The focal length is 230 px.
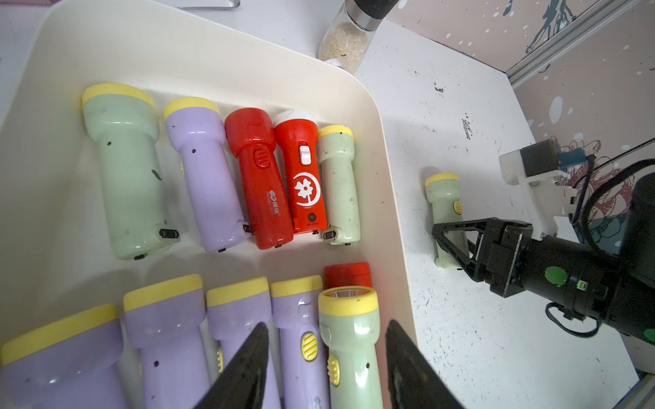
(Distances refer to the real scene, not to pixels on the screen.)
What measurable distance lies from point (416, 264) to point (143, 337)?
28.0 centimetres

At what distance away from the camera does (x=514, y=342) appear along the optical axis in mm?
330

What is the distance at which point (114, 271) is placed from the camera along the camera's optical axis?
0.17 meters

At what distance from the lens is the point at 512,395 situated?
298 millimetres

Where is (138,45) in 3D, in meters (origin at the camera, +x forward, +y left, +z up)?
(0.187, 0.153, 0.118)

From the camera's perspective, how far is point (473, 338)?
0.30 m

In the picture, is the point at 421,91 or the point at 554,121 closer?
the point at 421,91

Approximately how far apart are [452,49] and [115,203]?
753 mm

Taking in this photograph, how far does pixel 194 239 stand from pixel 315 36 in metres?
0.33

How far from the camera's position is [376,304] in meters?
0.17

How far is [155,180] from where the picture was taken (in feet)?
0.57

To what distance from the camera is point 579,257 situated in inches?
8.06

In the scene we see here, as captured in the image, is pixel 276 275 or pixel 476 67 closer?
pixel 276 275

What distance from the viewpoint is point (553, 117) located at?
621 mm

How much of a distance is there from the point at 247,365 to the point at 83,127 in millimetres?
216

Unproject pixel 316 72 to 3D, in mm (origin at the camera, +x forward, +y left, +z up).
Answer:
(236, 10, 123)

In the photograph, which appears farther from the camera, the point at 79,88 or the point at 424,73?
the point at 424,73
